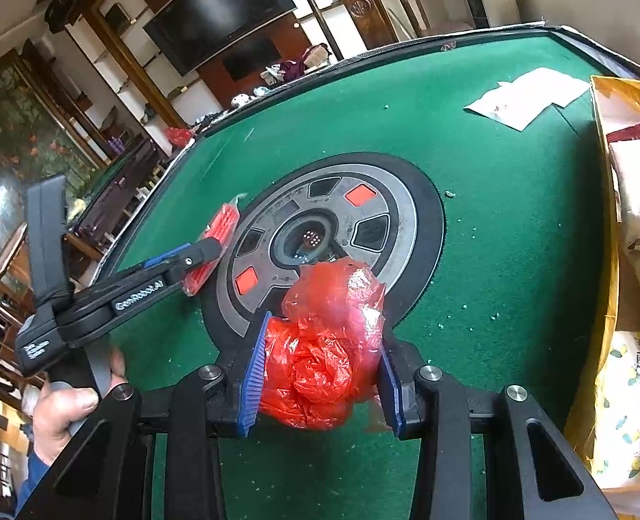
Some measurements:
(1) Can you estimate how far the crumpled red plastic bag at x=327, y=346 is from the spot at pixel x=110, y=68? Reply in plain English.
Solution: That's roughly 3.517 metres.
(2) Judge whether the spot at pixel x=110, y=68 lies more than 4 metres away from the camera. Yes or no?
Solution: No
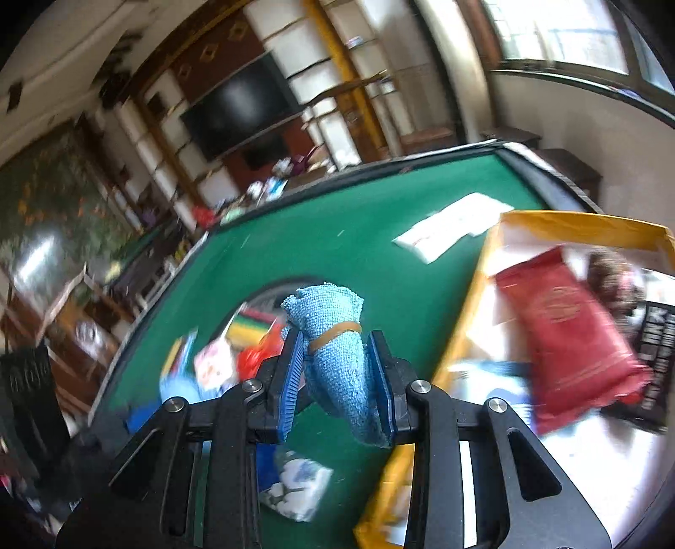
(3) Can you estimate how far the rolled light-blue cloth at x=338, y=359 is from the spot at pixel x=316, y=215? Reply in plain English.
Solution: That's roughly 0.446 metres.
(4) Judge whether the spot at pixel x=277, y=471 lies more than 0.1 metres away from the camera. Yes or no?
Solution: Yes
